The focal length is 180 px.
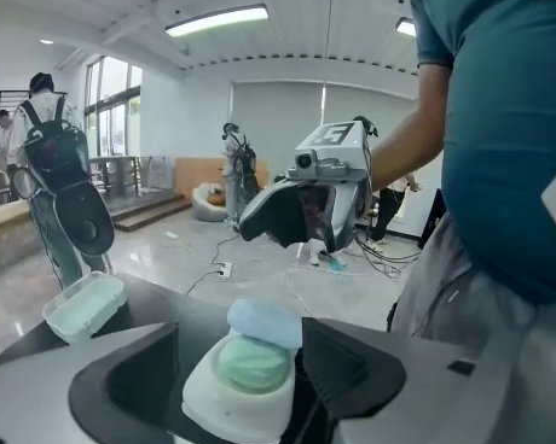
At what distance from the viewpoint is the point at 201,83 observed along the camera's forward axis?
9.659ft

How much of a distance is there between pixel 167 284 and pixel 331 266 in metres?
1.641

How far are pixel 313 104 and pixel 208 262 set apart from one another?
10.257 ft

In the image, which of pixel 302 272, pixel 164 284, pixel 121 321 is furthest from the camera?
pixel 302 272

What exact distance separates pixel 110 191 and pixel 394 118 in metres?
5.545

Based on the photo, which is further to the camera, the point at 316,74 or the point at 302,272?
the point at 316,74

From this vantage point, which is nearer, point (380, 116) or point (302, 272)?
point (302, 272)

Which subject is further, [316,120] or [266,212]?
[316,120]

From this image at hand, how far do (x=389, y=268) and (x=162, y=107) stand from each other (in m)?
4.989

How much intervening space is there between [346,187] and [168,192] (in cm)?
408.9

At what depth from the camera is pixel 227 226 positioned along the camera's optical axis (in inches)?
104.18

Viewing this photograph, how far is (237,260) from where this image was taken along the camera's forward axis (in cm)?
182.2

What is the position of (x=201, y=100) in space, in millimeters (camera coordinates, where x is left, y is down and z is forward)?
(1412, -2450, 3066)

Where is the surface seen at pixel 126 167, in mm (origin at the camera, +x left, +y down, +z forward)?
(3029, -1198, 2886)

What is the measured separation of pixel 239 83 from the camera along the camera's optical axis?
299.0cm

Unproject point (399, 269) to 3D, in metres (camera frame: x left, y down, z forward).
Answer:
(-1.511, 0.558, 2.096)

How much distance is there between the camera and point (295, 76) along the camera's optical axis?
2.796m

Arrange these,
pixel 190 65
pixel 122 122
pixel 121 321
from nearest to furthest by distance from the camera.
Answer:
1. pixel 121 321
2. pixel 190 65
3. pixel 122 122

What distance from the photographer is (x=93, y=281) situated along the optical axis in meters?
0.217

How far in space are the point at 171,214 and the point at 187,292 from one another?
2063 millimetres

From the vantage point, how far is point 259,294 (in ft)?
4.566

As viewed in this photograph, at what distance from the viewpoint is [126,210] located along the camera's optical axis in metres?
2.270

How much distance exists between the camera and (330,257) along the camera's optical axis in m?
2.137
